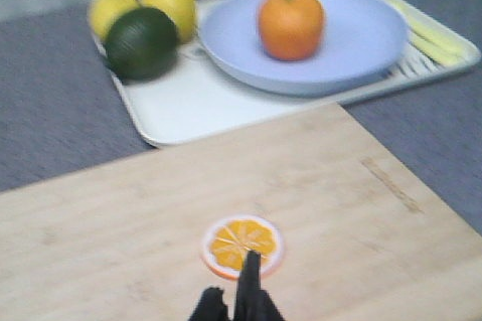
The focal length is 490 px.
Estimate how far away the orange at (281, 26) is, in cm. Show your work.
Physical span ≈ 6.8 cm
Edges: (258, 26), (323, 26)
Span in the image = 323 − 258 = 65 px
Depth = focal length × physical span / span in the image = 490 × 6.8 / 65 = 51.3 cm
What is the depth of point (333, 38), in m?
0.59
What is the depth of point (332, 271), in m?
0.33
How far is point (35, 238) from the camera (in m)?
0.36
